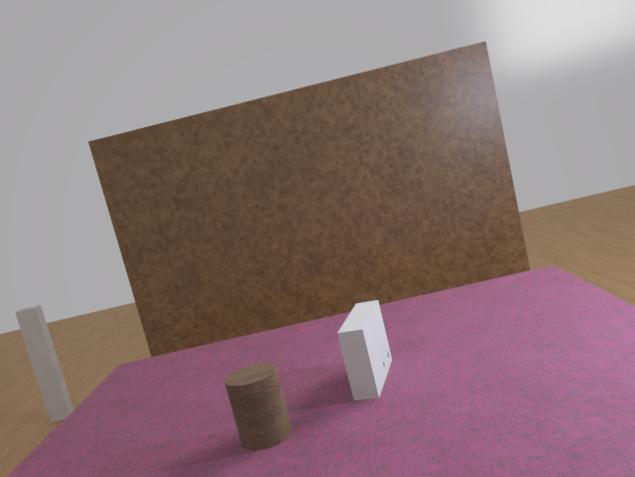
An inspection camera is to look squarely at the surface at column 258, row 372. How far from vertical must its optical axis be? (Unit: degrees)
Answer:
0
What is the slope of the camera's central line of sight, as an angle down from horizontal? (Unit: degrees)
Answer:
8
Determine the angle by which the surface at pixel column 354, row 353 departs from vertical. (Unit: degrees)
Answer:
0
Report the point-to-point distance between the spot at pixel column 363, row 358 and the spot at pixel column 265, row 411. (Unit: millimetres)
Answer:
129
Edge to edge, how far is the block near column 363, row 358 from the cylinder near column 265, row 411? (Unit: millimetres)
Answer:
80
